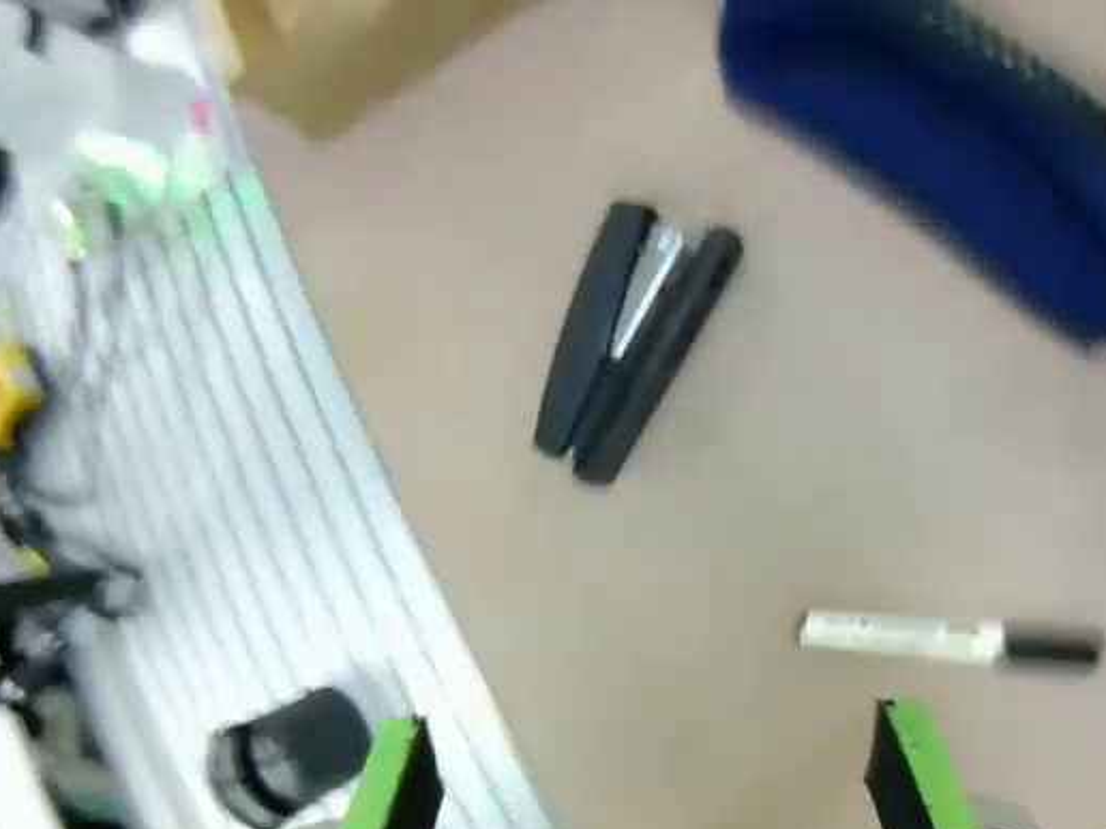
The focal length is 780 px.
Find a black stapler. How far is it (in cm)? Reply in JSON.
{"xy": [646, 294], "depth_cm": 31.5}
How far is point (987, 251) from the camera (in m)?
0.273
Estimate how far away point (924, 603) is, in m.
0.317
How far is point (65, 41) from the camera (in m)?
0.416
